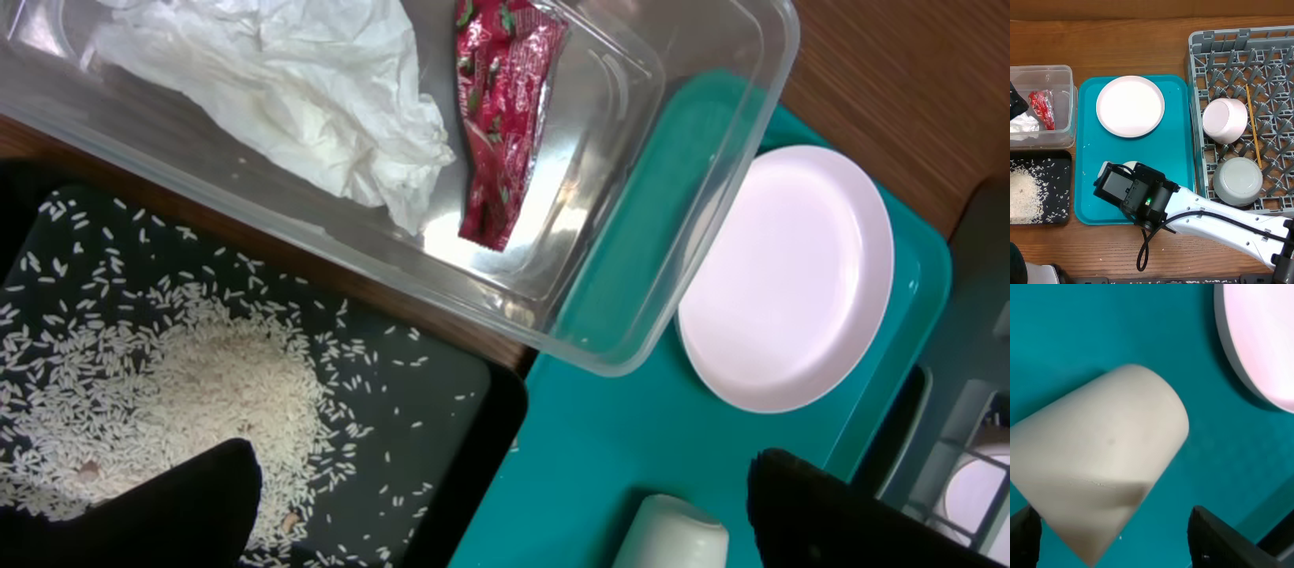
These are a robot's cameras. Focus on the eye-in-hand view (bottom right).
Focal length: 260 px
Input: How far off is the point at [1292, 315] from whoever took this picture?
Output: 25.1 centimeters
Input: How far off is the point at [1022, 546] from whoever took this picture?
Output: 7.3 centimeters
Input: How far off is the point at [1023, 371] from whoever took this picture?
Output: 14.5 centimeters
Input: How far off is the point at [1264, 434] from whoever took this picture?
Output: 24.6 centimeters
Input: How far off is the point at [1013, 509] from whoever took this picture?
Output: 14.8 centimeters
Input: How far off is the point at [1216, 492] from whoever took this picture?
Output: 22.5 centimeters
